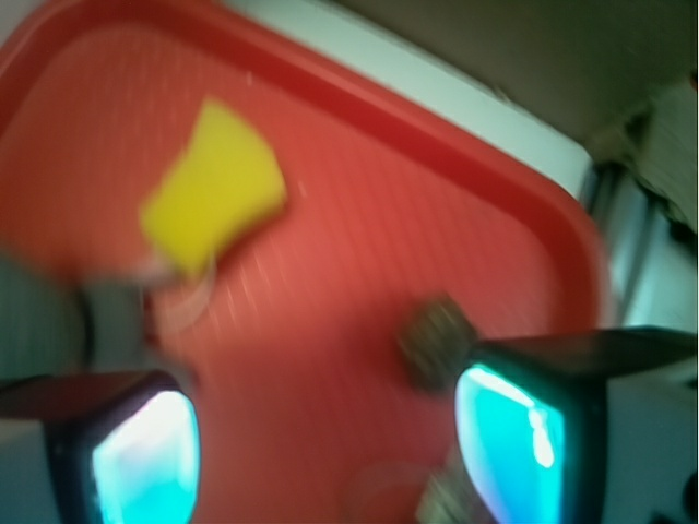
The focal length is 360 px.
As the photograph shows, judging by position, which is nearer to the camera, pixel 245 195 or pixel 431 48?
pixel 245 195

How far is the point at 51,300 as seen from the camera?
107mm

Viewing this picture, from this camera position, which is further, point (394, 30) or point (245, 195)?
point (394, 30)

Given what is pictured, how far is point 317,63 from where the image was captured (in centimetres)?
15.2

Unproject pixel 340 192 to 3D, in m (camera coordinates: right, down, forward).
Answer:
(0.004, -0.033, 0.162)

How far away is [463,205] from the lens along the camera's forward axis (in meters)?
0.168

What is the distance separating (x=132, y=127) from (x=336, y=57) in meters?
0.102

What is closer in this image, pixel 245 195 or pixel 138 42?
pixel 245 195

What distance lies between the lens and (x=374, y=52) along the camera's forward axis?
17.6 cm

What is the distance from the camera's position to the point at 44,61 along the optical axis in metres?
0.153

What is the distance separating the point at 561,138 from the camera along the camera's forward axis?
0.606ft

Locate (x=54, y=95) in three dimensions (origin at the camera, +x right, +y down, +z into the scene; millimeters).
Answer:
(-128, -79, 154)

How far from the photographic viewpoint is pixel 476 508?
0.147 m

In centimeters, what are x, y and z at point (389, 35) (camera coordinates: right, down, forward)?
(2.9, -11.8, 17.9)

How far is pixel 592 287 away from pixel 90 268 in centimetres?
21.9

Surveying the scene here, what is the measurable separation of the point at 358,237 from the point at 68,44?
0.167m

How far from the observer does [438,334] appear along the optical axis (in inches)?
5.22

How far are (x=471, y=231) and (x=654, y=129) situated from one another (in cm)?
10.7

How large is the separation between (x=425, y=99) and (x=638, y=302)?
148mm

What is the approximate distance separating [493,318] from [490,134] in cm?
9.2

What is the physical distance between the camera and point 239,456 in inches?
5.76
